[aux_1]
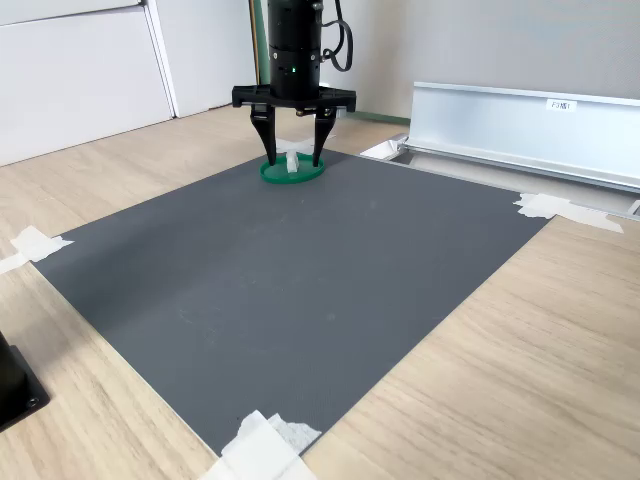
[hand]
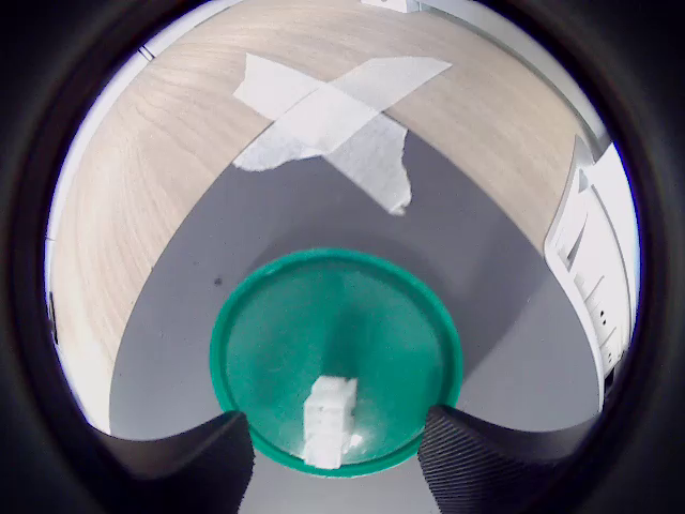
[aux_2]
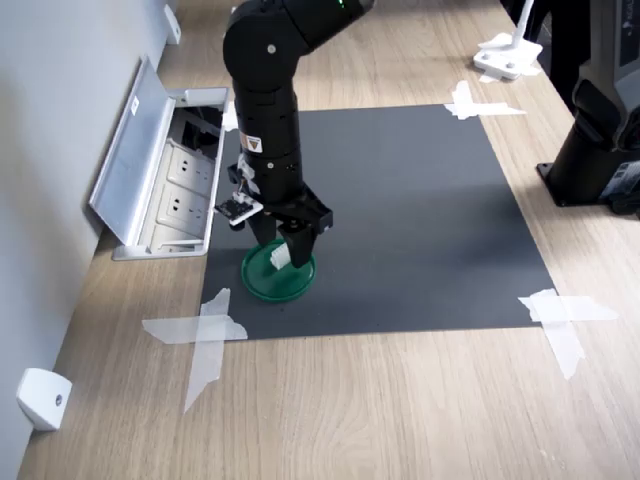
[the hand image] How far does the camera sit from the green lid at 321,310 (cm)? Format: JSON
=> {"answer_cm": 9.5}
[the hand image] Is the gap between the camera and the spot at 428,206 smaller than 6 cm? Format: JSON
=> {"answer": false}
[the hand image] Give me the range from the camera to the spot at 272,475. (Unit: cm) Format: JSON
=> {"answer_cm": 9.1}
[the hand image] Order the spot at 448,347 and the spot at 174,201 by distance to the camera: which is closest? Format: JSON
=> {"answer": "spot at 448,347"}
